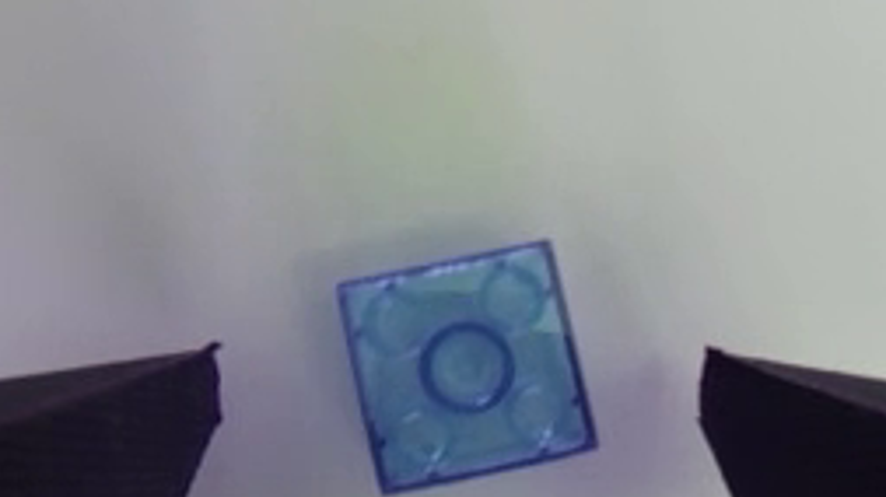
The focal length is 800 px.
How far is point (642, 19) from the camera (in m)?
0.14
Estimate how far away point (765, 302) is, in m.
0.13
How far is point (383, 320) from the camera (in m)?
0.11
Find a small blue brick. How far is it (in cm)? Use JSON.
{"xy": [457, 327], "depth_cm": 10.8}
